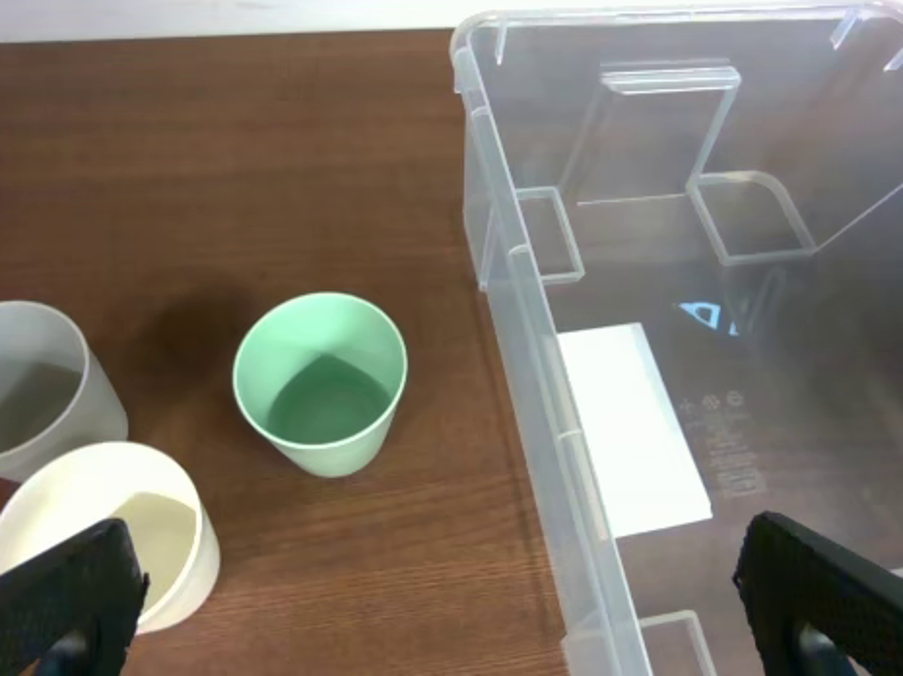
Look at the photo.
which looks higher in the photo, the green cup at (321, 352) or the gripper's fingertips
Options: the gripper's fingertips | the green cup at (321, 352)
the green cup at (321, 352)

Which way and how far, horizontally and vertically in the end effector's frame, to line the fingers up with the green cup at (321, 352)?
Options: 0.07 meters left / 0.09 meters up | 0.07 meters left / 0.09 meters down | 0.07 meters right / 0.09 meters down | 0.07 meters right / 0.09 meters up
0.07 meters left / 0.09 meters down

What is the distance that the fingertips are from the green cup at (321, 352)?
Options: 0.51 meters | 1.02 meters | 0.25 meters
0.25 meters

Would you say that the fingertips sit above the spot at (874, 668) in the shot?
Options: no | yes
yes

